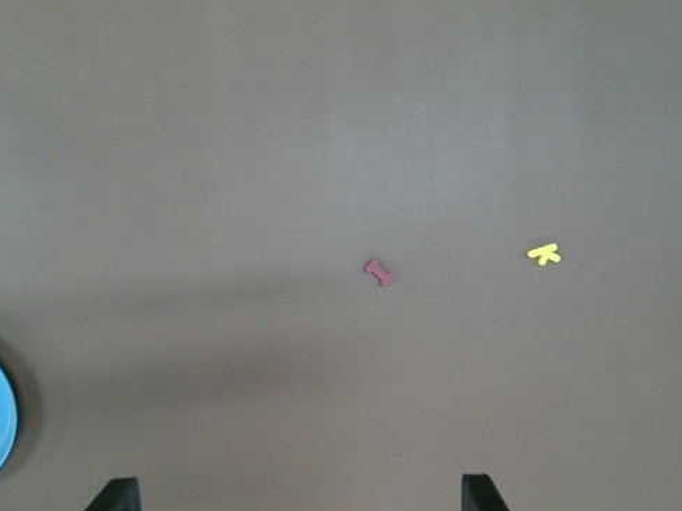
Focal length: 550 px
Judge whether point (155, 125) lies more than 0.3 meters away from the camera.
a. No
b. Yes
b. Yes

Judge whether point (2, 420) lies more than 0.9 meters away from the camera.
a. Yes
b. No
b. No

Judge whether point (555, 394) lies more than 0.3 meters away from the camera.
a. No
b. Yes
b. Yes

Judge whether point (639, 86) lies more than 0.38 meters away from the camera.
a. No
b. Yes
b. Yes

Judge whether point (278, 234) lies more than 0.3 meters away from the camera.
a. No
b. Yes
b. Yes

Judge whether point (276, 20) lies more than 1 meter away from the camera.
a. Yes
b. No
b. No

